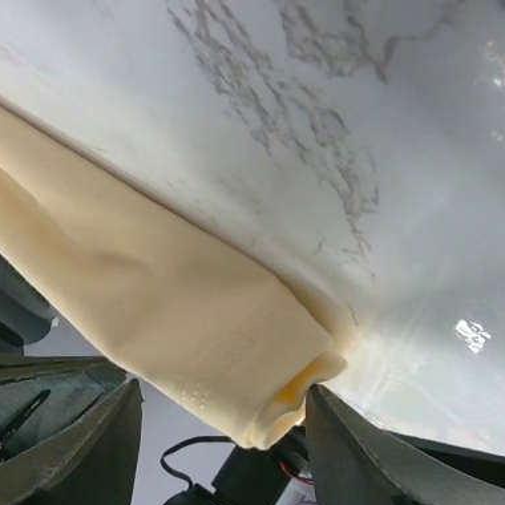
Operator: how far r the fingers from the pale yellow-cream cloth t-shirt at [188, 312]
No need to be exact.
Robot: About 1 inch
